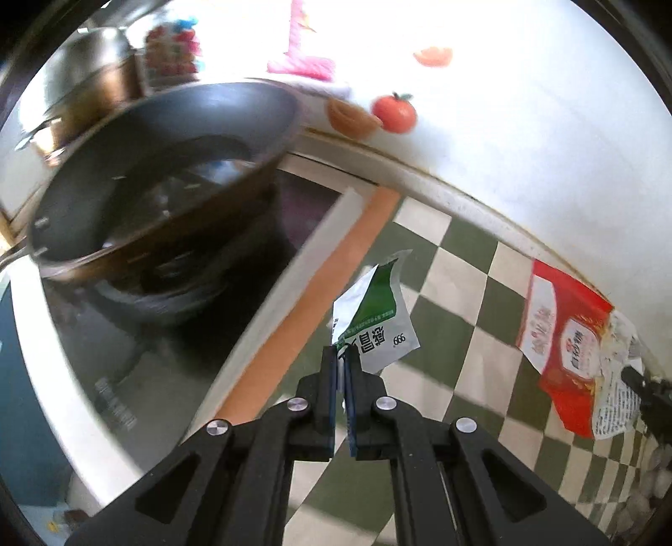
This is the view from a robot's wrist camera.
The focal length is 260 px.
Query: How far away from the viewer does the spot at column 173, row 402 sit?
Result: 0.212 metres
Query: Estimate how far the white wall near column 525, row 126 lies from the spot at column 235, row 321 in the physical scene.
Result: 0.403 metres
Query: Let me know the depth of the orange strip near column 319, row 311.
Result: 0.281 metres
